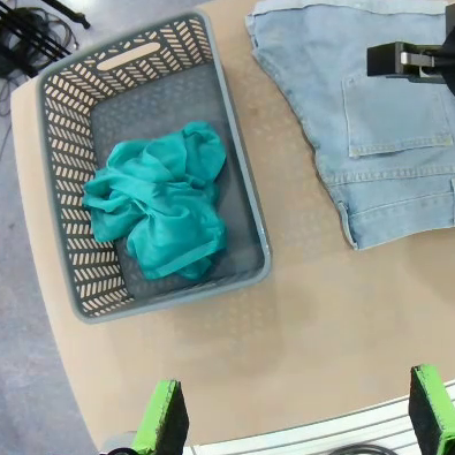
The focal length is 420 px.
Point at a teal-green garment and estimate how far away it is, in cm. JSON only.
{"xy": [152, 197], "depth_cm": 39.7}
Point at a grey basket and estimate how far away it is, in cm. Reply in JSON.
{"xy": [154, 80], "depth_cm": 52.1}
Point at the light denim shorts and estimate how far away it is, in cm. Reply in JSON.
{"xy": [395, 143], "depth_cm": 47.7}
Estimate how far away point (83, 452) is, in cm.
141.0
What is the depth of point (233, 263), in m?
0.517
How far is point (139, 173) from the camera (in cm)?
40.4
